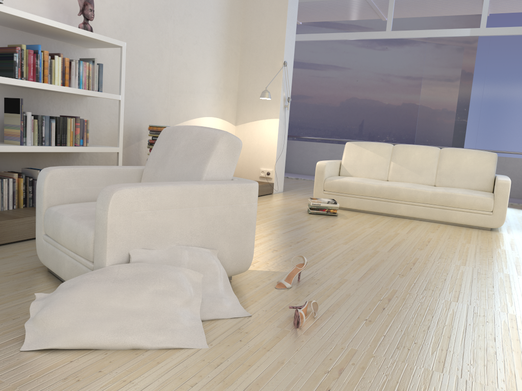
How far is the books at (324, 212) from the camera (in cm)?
518.5
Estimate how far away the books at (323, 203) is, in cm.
517.2
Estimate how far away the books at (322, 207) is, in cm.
517.6
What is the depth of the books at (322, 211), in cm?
518.2
